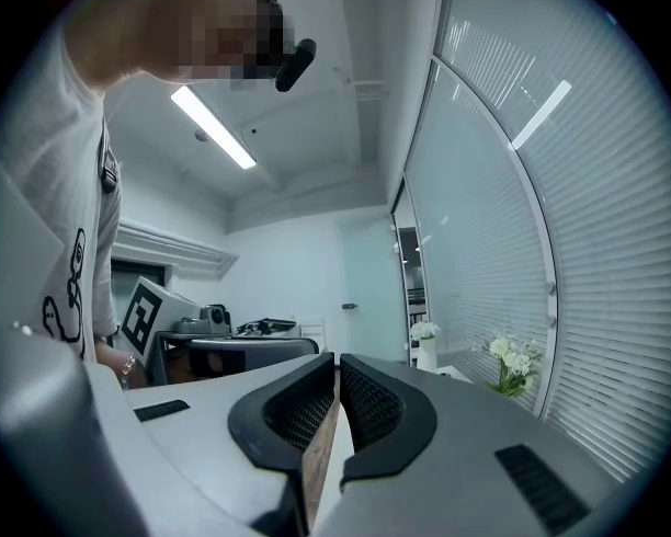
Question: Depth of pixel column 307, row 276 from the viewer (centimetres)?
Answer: 250.5 centimetres

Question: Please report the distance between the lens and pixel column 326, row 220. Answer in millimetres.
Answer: 2576 millimetres

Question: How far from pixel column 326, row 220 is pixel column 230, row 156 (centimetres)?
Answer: 158.6 centimetres

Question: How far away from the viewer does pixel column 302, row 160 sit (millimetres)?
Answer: 2526 millimetres

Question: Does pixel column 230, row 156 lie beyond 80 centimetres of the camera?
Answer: yes

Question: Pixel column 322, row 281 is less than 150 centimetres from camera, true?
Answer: no

